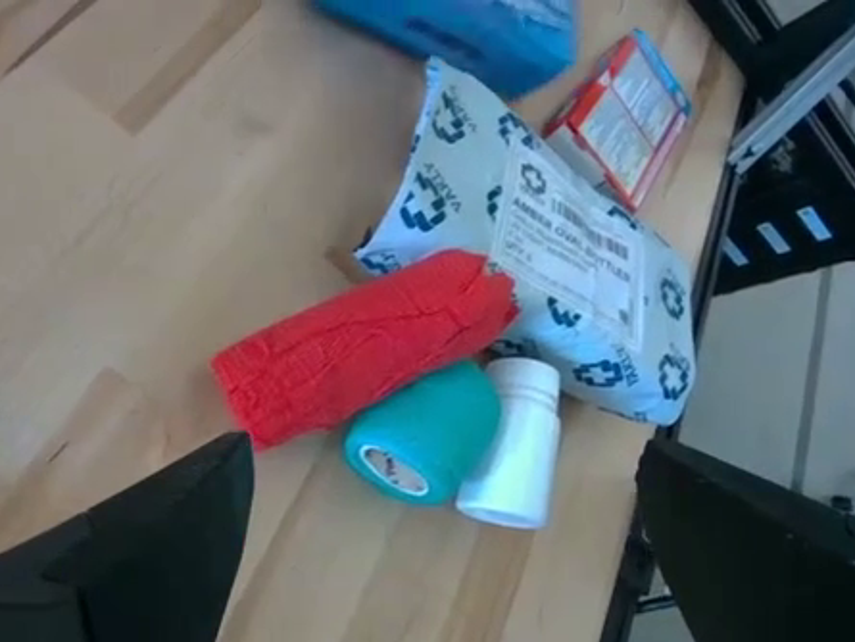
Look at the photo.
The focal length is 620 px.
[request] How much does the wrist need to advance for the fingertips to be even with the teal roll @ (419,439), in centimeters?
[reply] Around 11.5 centimeters forward.
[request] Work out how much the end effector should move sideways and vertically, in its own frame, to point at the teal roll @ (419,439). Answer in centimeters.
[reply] It's 0.1 centimeters right and 5.7 centimeters down in the gripper's frame.
